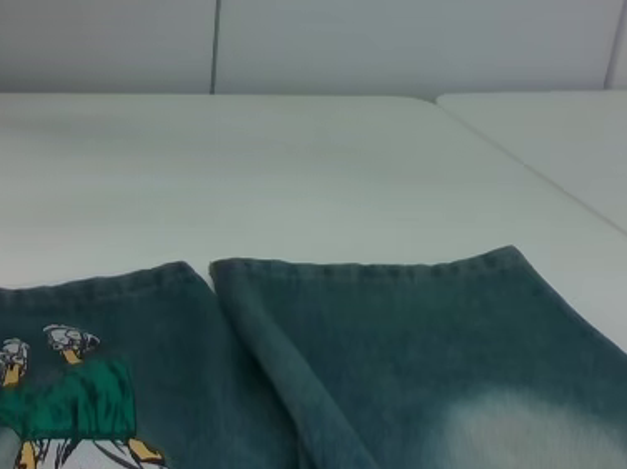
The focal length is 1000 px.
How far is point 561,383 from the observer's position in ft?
1.58

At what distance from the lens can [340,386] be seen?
1.496 feet

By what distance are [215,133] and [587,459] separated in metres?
0.42

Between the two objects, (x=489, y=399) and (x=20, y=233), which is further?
(x=20, y=233)

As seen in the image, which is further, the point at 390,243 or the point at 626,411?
the point at 390,243

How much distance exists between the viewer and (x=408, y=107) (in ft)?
2.90

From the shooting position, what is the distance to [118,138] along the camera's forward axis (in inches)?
28.65

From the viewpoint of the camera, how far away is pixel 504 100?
930mm

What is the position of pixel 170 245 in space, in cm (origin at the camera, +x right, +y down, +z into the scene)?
(-8.2, 0.6, 57.7)

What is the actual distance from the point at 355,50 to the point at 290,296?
1.369 feet

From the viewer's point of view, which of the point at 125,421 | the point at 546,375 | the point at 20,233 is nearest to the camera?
the point at 125,421

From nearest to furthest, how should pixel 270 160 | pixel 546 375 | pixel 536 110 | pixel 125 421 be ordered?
pixel 125 421
pixel 546 375
pixel 270 160
pixel 536 110

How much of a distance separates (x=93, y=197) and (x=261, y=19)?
0.28 metres

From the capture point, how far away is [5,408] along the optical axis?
0.42m

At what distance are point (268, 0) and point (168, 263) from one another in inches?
14.28

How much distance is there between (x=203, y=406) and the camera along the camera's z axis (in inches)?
17.16

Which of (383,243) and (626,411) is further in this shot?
(383,243)

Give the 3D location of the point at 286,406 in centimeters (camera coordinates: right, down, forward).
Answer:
(-1.1, 7.3, 43.4)

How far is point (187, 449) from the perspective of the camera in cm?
40.8

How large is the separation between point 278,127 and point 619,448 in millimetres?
424

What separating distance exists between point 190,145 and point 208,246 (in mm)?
170

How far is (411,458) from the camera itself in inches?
16.43

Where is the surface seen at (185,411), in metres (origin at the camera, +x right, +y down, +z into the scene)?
(-0.054, 0.075, 0.431)
